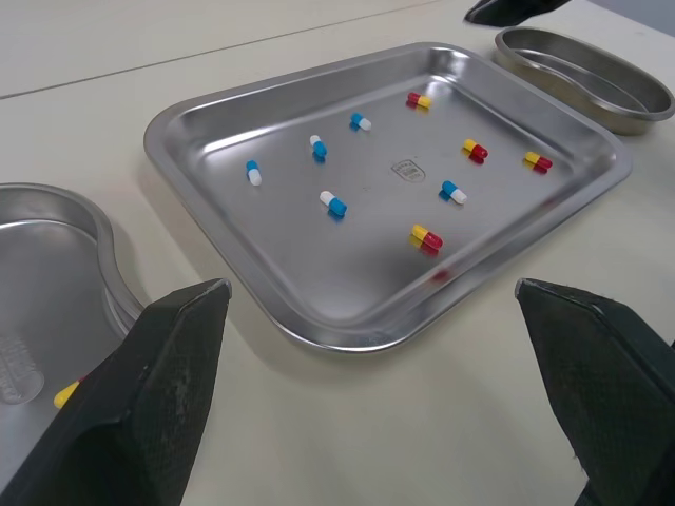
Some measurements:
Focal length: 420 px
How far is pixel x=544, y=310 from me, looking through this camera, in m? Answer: 0.091
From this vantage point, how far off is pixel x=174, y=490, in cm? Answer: 6.8
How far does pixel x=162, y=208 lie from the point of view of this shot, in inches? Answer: 9.4
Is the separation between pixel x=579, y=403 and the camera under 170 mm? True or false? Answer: True
